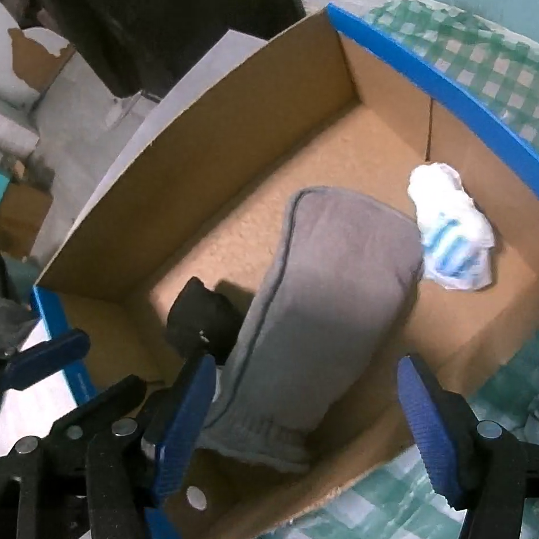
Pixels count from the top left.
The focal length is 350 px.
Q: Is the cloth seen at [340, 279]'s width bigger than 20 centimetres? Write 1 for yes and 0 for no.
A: 0
